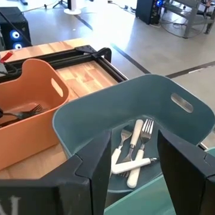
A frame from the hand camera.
am i left of the blue bin at [109, 113]
Yes or no?

No

Looking down the gripper's axis, how far ahead of the tips is the blue bin at [109, 113]?

30.5 centimetres

